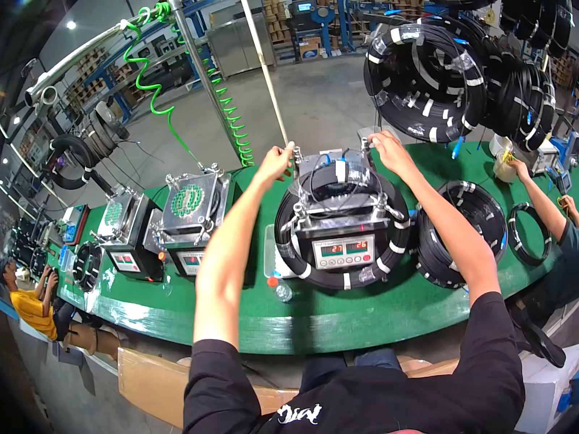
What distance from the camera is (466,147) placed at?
29.92 inches

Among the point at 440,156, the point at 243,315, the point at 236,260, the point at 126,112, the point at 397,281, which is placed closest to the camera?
the point at 236,260

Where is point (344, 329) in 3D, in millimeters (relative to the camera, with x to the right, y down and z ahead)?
(152, 325, 568)

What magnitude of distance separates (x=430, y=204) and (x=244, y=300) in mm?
594

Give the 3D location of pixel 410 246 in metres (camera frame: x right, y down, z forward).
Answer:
(0.366, 0.095, 0.602)

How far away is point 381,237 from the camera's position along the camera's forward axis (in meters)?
0.54

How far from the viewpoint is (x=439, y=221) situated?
35.6 cm

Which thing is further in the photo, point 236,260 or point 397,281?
point 397,281

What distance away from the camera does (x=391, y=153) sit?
1.454 ft

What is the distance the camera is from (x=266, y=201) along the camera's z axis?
830 mm

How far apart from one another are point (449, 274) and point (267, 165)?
539mm

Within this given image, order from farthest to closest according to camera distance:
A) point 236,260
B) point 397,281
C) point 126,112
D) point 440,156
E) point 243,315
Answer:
1. point 126,112
2. point 440,156
3. point 243,315
4. point 397,281
5. point 236,260

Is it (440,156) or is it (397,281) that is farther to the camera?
(440,156)

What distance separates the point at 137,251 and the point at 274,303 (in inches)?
20.07

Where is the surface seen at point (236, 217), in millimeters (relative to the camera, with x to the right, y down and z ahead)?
(-92, 1, 382)

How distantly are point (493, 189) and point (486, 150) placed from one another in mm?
266

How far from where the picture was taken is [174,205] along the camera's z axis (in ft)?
1.87

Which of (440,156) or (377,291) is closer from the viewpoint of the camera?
(377,291)

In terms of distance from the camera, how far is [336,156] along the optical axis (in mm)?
535

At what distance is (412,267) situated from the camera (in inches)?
23.14

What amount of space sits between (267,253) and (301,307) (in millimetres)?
195

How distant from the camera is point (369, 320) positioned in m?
0.56

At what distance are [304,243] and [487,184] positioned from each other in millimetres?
814
